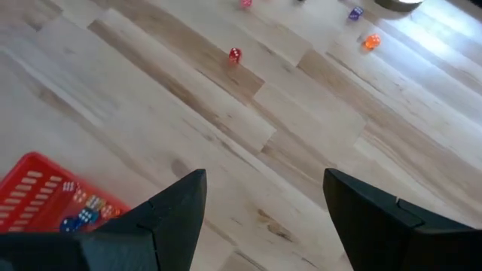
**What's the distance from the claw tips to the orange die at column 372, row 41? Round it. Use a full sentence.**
The orange die at column 372, row 41 sits 13 inches from the gripper's fingertips.

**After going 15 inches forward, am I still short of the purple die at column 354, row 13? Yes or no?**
No.

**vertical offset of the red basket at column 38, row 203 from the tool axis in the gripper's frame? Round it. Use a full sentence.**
In gripper coordinates, the vertical correction needed to align with the red basket at column 38, row 203 is 4 inches down.

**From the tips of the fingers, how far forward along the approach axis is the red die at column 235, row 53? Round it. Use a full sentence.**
The approach depth from the fingertips to the red die at column 235, row 53 is about 9 inches.

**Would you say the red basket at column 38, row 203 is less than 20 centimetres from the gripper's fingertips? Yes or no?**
No.

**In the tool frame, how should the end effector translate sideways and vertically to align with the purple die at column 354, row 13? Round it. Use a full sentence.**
To center the purple die at column 354, row 13 on the tool axis, the gripper moves 6 inches right and 4 inches up.

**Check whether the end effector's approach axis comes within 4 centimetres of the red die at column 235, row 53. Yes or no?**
No.

